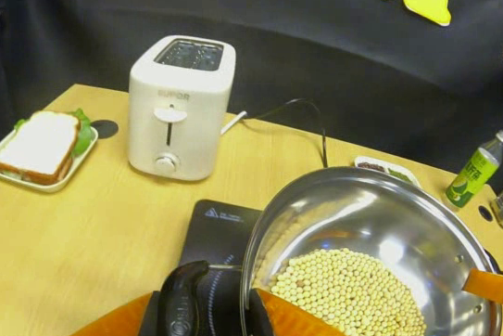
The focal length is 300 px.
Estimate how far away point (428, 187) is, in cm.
49.0
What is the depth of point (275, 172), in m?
0.44
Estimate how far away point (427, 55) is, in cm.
51.7
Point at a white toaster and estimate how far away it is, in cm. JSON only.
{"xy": [182, 74], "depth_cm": 30.6}
